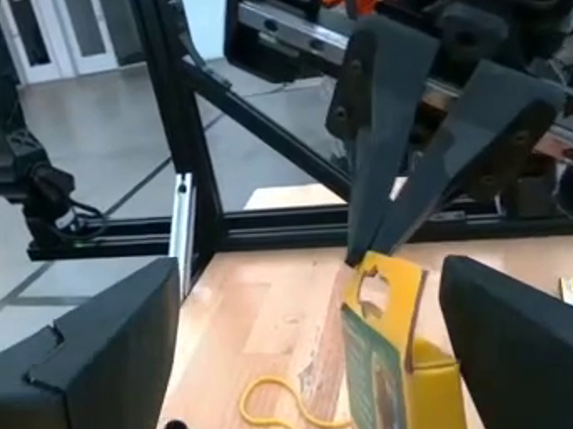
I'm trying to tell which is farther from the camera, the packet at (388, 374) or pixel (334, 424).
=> Pixel (334, 424).
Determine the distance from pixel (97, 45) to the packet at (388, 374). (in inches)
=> 214.5in.
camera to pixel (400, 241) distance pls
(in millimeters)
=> 164mm.
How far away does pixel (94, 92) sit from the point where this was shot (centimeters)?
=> 502.2cm.
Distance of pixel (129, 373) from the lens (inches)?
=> 3.0in.
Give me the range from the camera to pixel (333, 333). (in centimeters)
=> 49.4cm.
